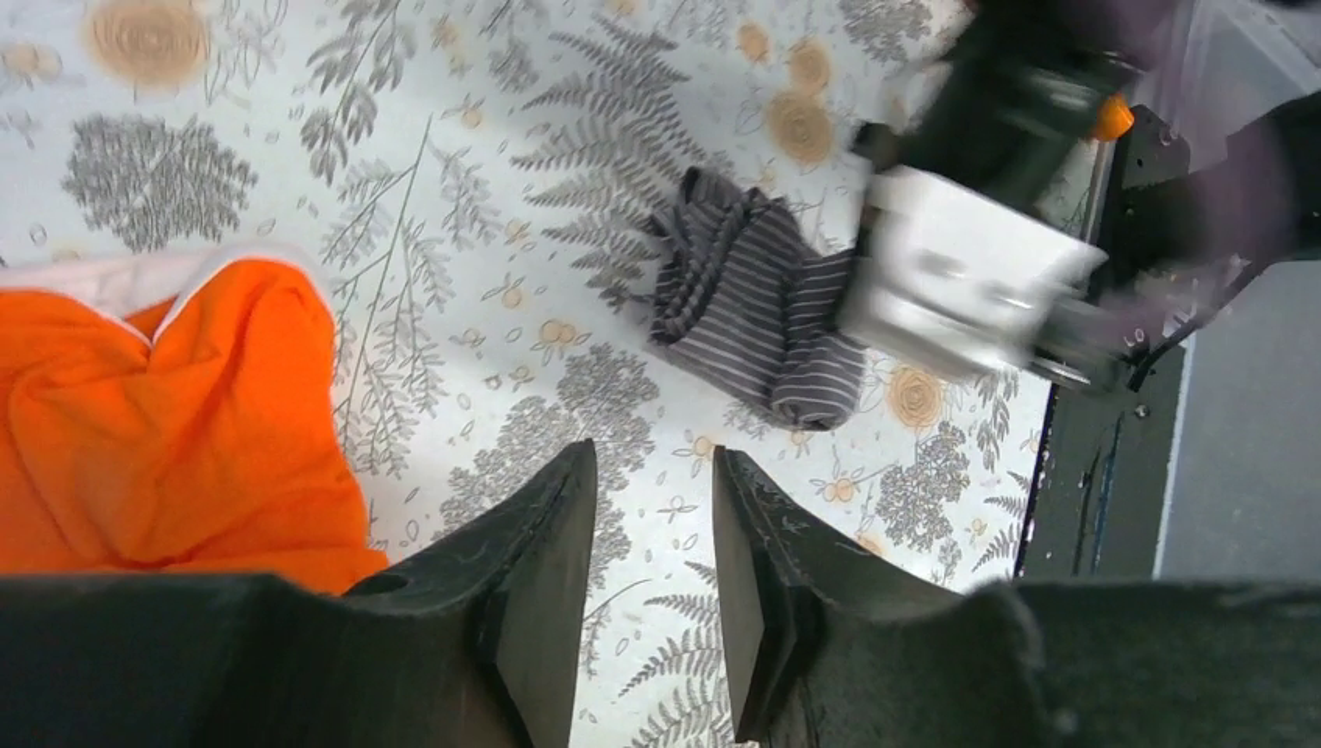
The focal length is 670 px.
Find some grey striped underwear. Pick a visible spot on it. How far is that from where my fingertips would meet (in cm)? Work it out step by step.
Where the fingertips would meet: pixel (653, 465), depth ≈ 14.9 cm
Grey striped underwear: pixel (750, 289), depth ≈ 34.7 cm
Forward = object depth - fingertip depth = 34.7 - 14.9 = 19.8 cm
Right of the fingertips ≈ 4.7 cm
Down from the fingertips ≈ -6.6 cm
Straight-line distance = sqrt(forward^2 + right^2 + down^2) = sqrt(19.8^2 + 4.7^2 + (-6.6)^2) = 21.4 cm
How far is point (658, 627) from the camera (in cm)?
32.6
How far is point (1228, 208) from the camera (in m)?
0.422
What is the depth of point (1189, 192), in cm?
44.2
